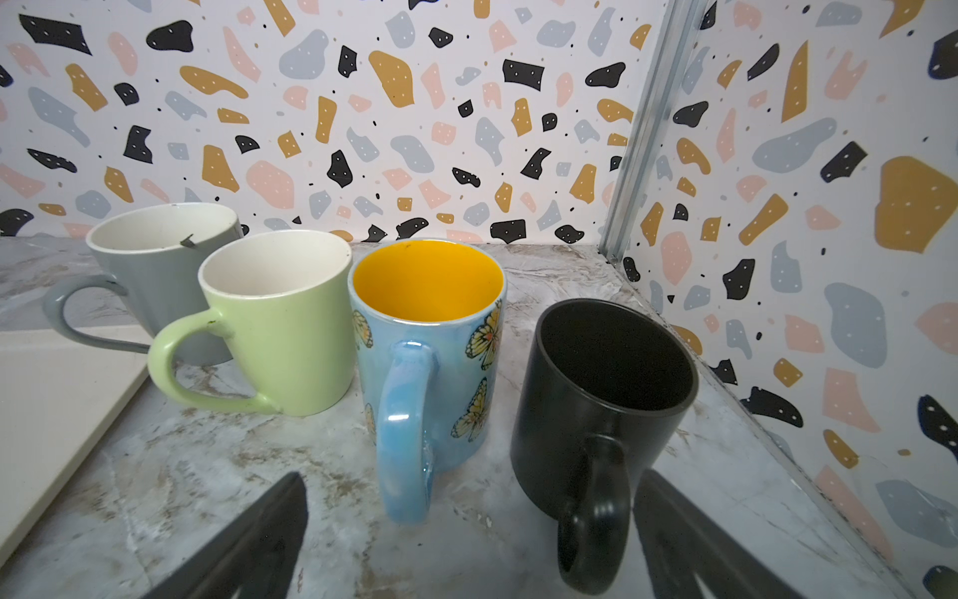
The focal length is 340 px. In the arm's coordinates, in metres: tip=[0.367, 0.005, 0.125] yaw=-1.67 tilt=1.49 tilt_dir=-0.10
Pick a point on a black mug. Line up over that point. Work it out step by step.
Black mug: at (610, 369)
Spot straight below the gripper: below the picture
Gap right in the picture ≈ 0.092 m
Gap up in the picture ≈ 0.111 m
Picture right, in the arm's axes = (cos(yaw), sin(yaw)) = (cos(-1.67), sin(-1.67)) = (-0.099, -0.995)
Picture up, in the arm's axes = (-sin(yaw), cos(yaw)) = (0.995, -0.099)
Move = gap right * picture right + gap up * picture up = 0.092 * (-0.099, -0.995) + 0.111 * (0.995, -0.099) = (0.101, -0.103) m
Target = tip + move = (0.367, 0.005) + (0.101, -0.103) = (0.468, -0.098) m
Distance to move = sqrt(0.101^2 + (-0.103)^2) = 0.144 m
Lined up before moving (within 0.02 m)? 0.144 >= 0.02, so no
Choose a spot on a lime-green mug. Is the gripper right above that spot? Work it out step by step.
Lime-green mug: at (274, 277)
Spot straight below the gripper: below the picture
Gap right in the picture ≈ -0.134 m
Gap up in the picture ≈ 0.142 m
Picture right, in the arm's axes = (cos(yaw), sin(yaw)) = (cos(-1.67), sin(-1.67)) = (-0.099, -0.995)
Picture up, in the arm's axes = (-sin(yaw), cos(yaw)) = (0.995, -0.099)
Move = gap right * picture right + gap up * picture up = -0.134 * (-0.099, -0.995) + 0.142 * (0.995, -0.099) = (0.155, 0.119) m
Target = tip + move = (0.367, 0.005) + (0.155, 0.119) = (0.522, 0.124) m
Distance to move = sqrt(0.155^2 + 0.119^2) = 0.195 m
Lined up (within 0.02 m)? 0.195 >= 0.02, so no
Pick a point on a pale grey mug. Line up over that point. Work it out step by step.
Pale grey mug: at (147, 277)
Spot straight below the gripper: below the picture
Gap right in the picture ≈ -0.203 m
Gap up in the picture ≈ 0.127 m
Picture right, in the arm's axes = (cos(yaw), sin(yaw)) = (cos(-1.67), sin(-1.67)) = (-0.099, -0.995)
Picture up, in the arm's axes = (-sin(yaw), cos(yaw)) = (0.995, -0.099)
Move = gap right * picture right + gap up * picture up = -0.203 * (-0.099, -0.995) + 0.127 * (0.995, -0.099) = (0.146, 0.189) m
Target = tip + move = (0.367, 0.005) + (0.146, 0.189) = (0.513, 0.194) m
Distance to move = sqrt(0.146^2 + 0.189^2) = 0.239 m
Lined up before moving (within 0.02 m)? 0.239 >= 0.02, so no
